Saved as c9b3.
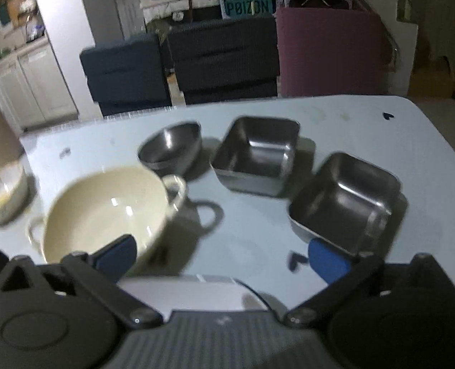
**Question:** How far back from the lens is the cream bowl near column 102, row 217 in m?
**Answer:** Estimated at 0.351 meters.

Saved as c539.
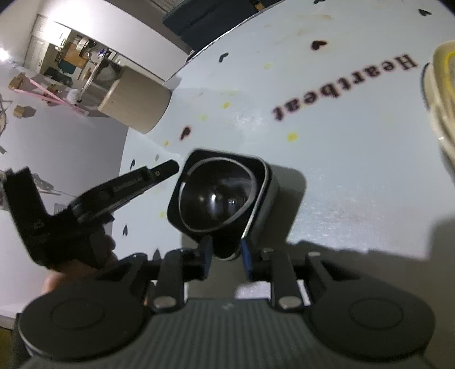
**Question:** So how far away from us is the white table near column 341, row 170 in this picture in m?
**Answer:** 0.187 meters.

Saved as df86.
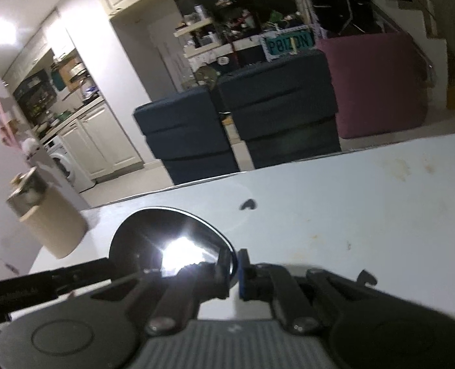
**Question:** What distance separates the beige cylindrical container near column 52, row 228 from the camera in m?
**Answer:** 0.459 meters, roughly.

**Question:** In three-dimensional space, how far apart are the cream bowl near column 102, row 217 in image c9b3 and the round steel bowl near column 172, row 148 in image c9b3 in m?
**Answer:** roughly 0.164 meters

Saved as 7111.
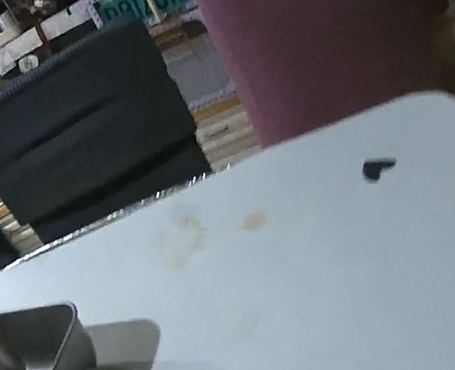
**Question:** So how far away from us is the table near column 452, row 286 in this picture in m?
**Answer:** The camera is 0.238 meters from the table near column 452, row 286.

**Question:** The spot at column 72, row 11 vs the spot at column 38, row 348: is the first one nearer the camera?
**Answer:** no

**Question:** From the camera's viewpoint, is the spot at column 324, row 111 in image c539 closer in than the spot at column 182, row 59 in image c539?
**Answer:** yes

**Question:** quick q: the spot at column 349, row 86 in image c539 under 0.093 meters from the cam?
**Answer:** no

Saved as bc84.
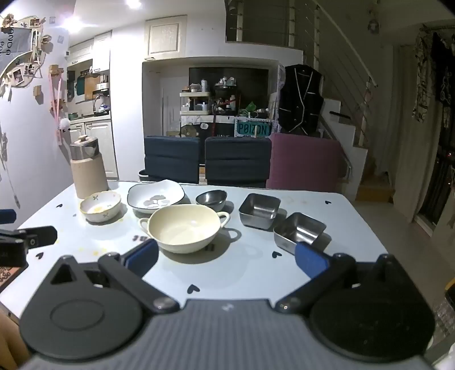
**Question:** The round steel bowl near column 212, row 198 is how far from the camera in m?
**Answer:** 0.656 meters or so.

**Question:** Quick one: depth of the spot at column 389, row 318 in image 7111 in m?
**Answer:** 0.239 meters, roughly.

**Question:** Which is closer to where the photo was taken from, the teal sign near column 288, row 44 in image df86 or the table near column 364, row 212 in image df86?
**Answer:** The nearer one is the table.

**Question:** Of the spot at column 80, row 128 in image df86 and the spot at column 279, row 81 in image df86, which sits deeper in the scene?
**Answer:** I'd go with the spot at column 80, row 128 in image df86.

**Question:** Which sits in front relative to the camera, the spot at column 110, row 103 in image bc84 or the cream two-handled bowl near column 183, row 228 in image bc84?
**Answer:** That would be the cream two-handled bowl near column 183, row 228 in image bc84.

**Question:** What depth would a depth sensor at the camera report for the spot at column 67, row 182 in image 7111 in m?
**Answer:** Somewhere near 0.857 meters.

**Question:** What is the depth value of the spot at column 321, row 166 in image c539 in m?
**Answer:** Roughly 0.202 meters from the viewpoint.

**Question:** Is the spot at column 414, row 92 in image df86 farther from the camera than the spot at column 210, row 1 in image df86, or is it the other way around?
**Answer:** The spot at column 210, row 1 in image df86 sits farther back.

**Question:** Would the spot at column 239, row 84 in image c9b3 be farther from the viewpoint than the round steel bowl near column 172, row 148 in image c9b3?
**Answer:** yes

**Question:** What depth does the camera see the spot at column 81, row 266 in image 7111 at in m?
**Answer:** It's 0.393 meters away.

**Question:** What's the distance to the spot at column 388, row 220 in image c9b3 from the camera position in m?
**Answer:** The depth is 0.293 meters.

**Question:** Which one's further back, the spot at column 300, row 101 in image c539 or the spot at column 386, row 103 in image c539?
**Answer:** My answer is the spot at column 300, row 101 in image c539.

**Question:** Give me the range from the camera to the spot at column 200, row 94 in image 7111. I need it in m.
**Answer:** I'd estimate 1.965 meters.

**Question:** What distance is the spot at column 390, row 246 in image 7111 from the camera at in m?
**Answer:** That's 0.280 meters.

